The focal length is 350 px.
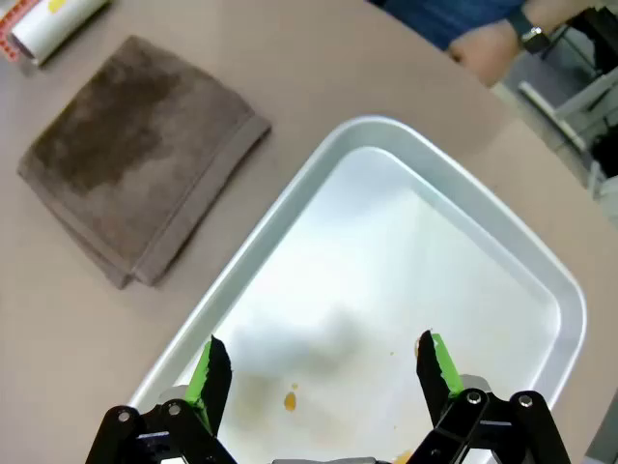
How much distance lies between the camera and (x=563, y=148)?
1.114m

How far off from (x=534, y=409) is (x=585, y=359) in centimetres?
24.2

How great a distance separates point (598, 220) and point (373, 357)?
24.5 centimetres

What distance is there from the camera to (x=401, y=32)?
0.273 meters

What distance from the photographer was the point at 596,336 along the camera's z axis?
225 mm

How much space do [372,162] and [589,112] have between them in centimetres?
161.8

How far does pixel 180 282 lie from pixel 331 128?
0.538 ft

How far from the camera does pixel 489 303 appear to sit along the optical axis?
236 mm

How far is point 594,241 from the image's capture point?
23.8cm

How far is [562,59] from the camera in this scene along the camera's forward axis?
1.188m

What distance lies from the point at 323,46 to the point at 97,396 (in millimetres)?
353

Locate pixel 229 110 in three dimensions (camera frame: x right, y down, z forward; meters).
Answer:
(-0.052, -0.096, 0.241)

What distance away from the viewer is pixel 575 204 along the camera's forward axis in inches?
9.59

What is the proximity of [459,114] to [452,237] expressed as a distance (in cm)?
10.5

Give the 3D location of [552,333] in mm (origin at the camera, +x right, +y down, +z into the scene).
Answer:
(206, 74, 229)

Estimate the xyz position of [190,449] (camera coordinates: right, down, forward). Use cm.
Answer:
(-2.8, 5.2, 7.5)

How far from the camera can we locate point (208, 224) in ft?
0.823

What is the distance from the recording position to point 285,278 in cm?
24.5
